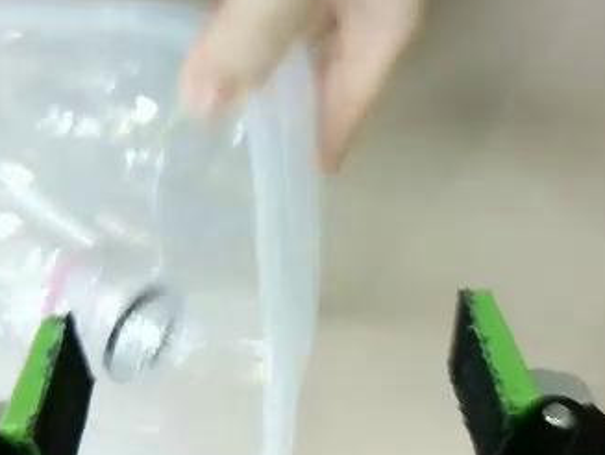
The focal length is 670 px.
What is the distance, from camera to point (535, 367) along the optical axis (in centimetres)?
40.0

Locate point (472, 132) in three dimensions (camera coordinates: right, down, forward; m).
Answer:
(0.095, -0.052, 0.365)

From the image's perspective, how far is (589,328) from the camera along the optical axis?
38.0cm

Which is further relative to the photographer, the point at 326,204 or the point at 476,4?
the point at 326,204

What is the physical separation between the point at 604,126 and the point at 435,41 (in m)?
0.10

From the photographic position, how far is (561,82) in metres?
0.34

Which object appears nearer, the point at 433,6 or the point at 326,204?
the point at 433,6

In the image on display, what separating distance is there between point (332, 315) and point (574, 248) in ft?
0.52

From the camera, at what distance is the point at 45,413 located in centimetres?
11.1

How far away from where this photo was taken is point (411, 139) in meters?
0.38

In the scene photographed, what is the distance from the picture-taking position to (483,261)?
38.8 cm

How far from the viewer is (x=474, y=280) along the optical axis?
0.39 metres

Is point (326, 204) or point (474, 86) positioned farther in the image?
point (326, 204)

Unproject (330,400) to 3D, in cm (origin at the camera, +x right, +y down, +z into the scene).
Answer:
(2.0, 12.0, 45.8)

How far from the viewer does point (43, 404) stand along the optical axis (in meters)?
0.11

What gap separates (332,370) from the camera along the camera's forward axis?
1.471 ft

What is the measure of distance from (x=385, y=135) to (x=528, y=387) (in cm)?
28.3

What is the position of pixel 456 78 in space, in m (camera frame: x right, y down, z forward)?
(0.085, -0.080, 0.357)

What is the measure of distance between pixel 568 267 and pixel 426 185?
97 mm

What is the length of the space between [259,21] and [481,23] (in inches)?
8.20

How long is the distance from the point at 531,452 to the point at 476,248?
301mm
